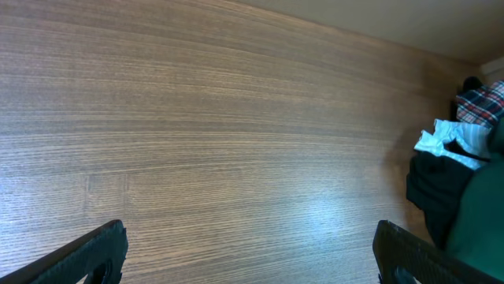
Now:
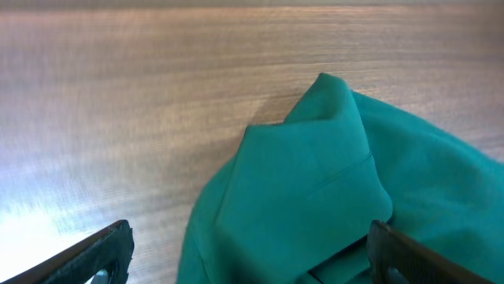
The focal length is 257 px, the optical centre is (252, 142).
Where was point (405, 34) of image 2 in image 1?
[330, 49]
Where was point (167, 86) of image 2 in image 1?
[148, 44]
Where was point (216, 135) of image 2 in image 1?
[180, 88]
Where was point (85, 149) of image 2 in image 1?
[78, 76]
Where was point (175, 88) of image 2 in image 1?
[153, 47]
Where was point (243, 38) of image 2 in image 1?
[212, 22]
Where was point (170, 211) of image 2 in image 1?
[139, 132]
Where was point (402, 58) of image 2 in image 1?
[323, 66]
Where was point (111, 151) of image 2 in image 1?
[99, 82]
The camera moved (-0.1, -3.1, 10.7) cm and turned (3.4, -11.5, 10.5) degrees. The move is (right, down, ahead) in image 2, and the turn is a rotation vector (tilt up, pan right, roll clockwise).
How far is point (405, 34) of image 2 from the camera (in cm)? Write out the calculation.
In image 1: (330, 49)
Lens distortion: small
With the camera's turn undone = (330, 49) rotated by (-3.4, 11.5, -10.5) degrees = (369, 41)
Disparity in x = 369 - 405 = -36 px
Pixels from centre = 369 - 252 = 117 px
Depth = (focal length * move right - pixels from centre * move ahead) / disparity = (257 * (-0.1) - 117 * 10.7) / (-36) = (-25.7 - 1251.9) / (-36) = -1277.6 / (-36) = 35.5 cm
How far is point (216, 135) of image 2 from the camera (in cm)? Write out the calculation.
In image 1: (180, 88)
Lens distortion: small
With the camera's turn undone = (180, 88) rotated by (-3.4, 11.5, -10.5) degrees = (227, 114)
Disparity in y = 114 - 135 = -21 px
Pixels from centre = 114 - 142 = -28 px
Depth = (focal length * move down - pixels from centre * move ahead) / disparity = (257 * (-3.1) - (-28) * 10.7) / (-21) = (-796.7 - (-299.6)) / (-21) = -497.1 / (-21) = 23.7 cm
